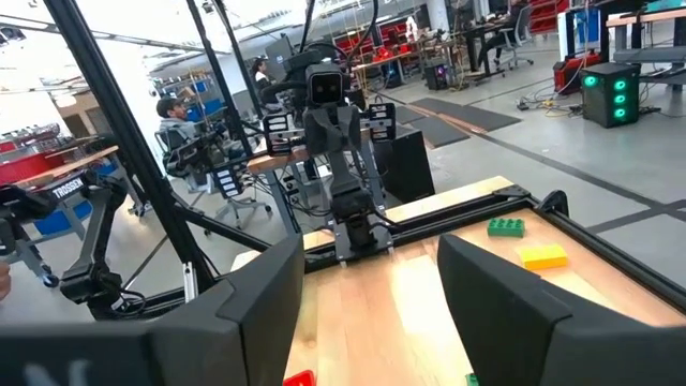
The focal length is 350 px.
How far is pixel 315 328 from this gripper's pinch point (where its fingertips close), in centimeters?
54.1

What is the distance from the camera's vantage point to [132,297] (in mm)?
826

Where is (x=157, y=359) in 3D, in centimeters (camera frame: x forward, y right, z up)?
(3.5, -1.9, -1.7)

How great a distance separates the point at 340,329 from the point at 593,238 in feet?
1.487

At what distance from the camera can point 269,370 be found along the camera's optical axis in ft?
0.238

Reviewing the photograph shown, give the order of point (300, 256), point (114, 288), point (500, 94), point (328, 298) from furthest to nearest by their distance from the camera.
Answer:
point (500, 94), point (114, 288), point (328, 298), point (300, 256)

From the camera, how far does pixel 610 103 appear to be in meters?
3.028

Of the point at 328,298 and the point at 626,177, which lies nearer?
the point at 328,298

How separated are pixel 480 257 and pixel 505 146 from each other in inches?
145.04

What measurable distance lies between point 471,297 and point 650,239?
2.234 metres

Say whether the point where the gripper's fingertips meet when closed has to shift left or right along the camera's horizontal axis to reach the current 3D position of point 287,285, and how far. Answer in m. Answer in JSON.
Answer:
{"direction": "left", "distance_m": 0.024}

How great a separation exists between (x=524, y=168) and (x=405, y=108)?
3153mm

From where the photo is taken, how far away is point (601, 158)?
2617 millimetres

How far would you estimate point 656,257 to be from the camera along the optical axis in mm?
1597

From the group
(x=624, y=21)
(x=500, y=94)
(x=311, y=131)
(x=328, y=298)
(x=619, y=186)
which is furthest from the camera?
(x=500, y=94)

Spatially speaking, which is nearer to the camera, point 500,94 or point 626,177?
point 626,177

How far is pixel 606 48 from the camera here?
11.971ft

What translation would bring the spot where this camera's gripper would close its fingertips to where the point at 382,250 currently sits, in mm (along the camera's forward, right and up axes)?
(637, 76, -110)

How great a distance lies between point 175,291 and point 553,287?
2.967 ft

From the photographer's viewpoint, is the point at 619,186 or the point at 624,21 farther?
the point at 624,21

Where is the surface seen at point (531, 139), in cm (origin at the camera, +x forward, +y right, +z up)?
(335.0, 184.1, 49.4)

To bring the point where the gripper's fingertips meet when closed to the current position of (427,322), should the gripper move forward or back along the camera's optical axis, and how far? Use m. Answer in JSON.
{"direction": "forward", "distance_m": 0.432}

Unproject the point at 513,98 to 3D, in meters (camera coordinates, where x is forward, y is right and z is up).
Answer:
(4.862, 2.429, 1.307)

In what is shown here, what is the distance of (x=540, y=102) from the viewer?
13.809ft

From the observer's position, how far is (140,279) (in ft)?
9.695

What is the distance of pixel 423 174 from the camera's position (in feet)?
8.967

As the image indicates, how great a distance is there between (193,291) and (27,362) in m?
0.778
